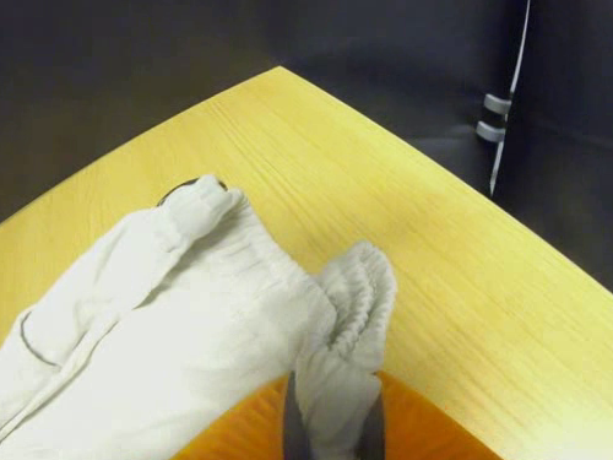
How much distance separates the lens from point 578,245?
1.237 feet

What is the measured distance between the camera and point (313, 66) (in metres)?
0.352

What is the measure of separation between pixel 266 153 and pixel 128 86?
5.52 inches

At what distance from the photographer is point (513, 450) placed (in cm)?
11.7

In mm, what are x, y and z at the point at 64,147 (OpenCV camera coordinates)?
(-211, -78, 289)

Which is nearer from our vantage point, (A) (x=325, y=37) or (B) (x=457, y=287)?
(B) (x=457, y=287)

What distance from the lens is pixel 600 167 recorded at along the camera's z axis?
0.309 m

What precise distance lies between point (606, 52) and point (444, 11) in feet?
0.532

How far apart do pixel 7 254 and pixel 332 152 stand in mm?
297

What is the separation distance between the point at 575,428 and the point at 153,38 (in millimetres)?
375

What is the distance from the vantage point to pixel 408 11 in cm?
30.7

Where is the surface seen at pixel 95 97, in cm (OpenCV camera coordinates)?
(-17.3, -11.8, 26.9)

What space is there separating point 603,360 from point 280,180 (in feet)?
0.706

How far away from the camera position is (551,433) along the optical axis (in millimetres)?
116

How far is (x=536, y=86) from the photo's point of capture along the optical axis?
326 mm

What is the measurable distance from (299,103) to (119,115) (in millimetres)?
157

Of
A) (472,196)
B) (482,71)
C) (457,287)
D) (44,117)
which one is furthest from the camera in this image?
(482,71)

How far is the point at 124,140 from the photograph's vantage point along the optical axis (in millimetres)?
325

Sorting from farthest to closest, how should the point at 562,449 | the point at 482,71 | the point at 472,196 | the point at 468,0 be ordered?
the point at 482,71 → the point at 468,0 → the point at 472,196 → the point at 562,449

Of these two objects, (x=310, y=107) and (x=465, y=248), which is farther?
(x=310, y=107)

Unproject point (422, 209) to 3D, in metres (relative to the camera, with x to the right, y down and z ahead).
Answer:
(0.063, -0.013, 0.208)

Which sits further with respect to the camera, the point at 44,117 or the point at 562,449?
the point at 44,117

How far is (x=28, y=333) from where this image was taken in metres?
0.180
